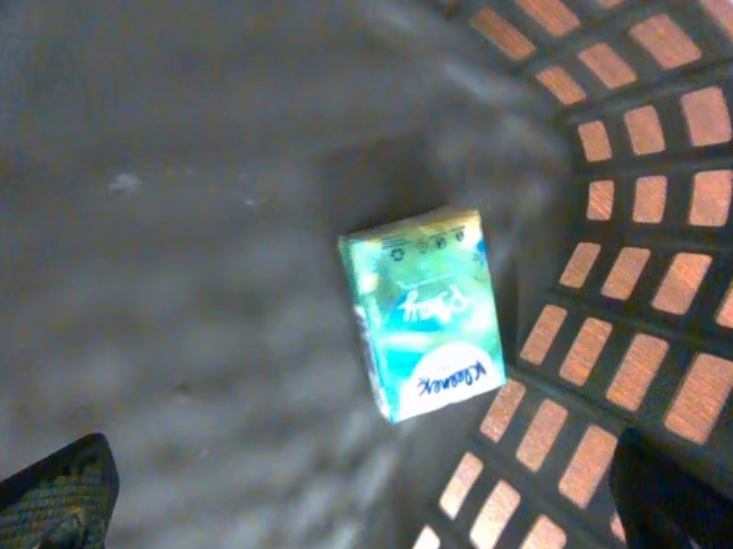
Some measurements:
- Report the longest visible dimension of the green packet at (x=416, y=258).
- roughly 7.4 cm
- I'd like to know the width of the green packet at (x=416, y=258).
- roughly 5.3 cm
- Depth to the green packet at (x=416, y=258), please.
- roughly 18.8 cm
